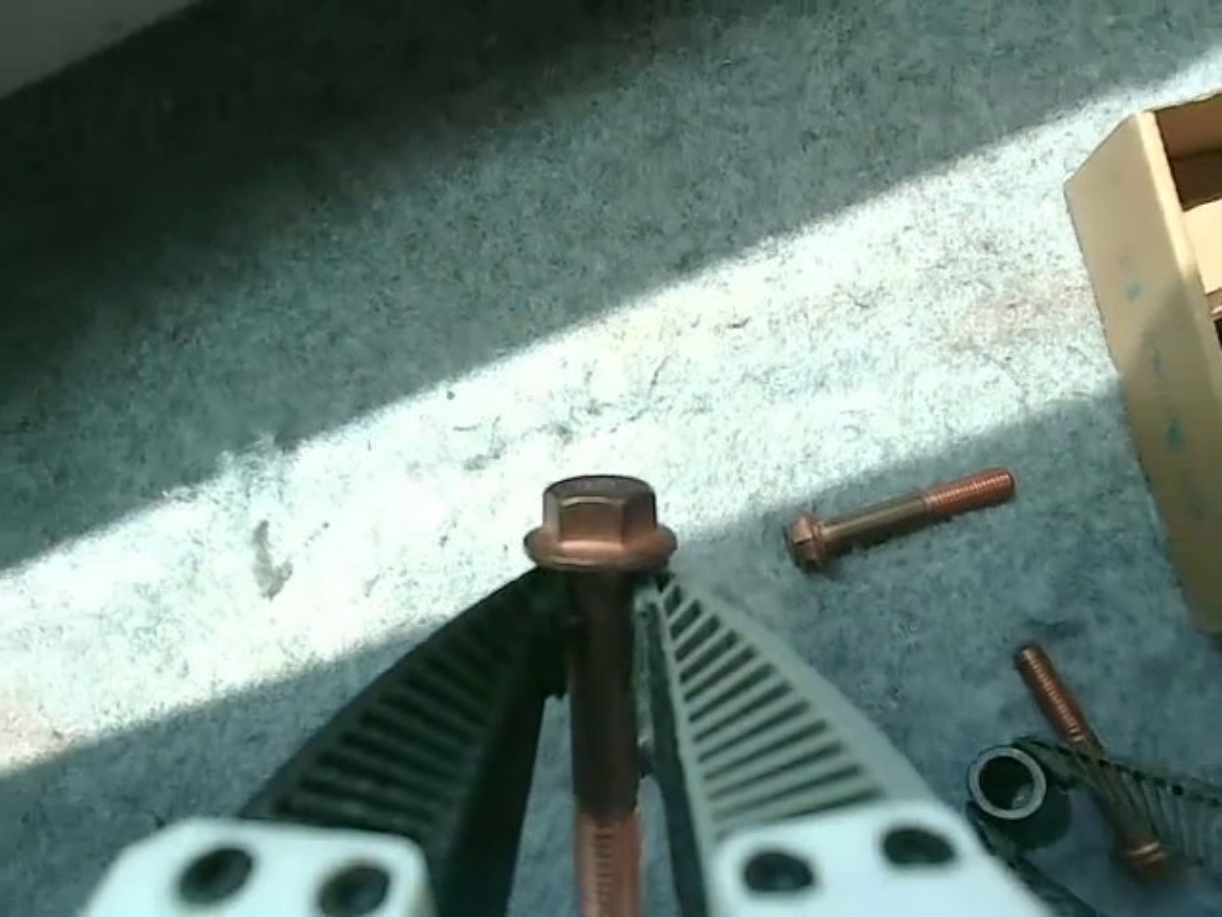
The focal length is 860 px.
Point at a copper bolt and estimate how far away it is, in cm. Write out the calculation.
Location: (816, 539)
Edges: (787, 545), (1013, 495)
Size in pixels = √((1013 − 787)² + (545 − 495)²) = 231 px
Physical size ≈ 7.7 cm
Depth = focal length × physical size / size in pixels = 860 × 7.7 / 231 = 28.7 cm
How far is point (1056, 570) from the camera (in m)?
0.277
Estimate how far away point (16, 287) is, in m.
0.337
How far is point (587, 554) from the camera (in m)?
0.122
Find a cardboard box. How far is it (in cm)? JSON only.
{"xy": [1142, 199], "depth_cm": 24.3}
